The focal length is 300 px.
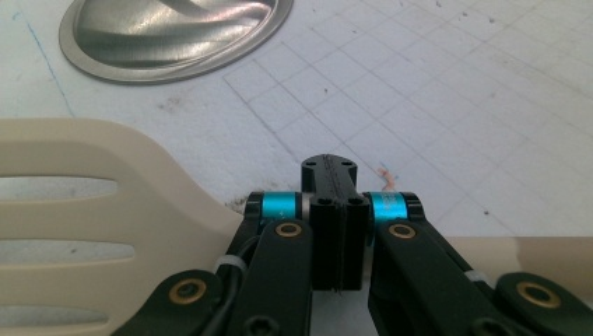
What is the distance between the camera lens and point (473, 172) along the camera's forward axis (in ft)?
0.39

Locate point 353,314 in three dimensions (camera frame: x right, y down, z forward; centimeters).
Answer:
(1.8, 4.6, 9.6)

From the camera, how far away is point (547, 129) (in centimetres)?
12.6

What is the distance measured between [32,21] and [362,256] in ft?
0.84

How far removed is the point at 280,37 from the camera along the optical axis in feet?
0.56

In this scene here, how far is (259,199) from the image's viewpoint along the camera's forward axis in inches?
3.22

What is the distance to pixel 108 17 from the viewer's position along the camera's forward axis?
0.18 m

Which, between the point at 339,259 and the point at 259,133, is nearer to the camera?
the point at 339,259

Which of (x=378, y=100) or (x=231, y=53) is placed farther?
(x=231, y=53)

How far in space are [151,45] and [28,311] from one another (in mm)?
134

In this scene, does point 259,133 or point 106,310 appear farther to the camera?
point 259,133

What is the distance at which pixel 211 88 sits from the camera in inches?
6.06

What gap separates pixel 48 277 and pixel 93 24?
0.502 feet

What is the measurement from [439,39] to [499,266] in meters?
0.12

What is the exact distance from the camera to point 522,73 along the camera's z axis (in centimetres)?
14.3

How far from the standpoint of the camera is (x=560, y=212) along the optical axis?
0.354ft

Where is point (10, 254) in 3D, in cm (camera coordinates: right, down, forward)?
(-9.7, 2.9, 10.2)
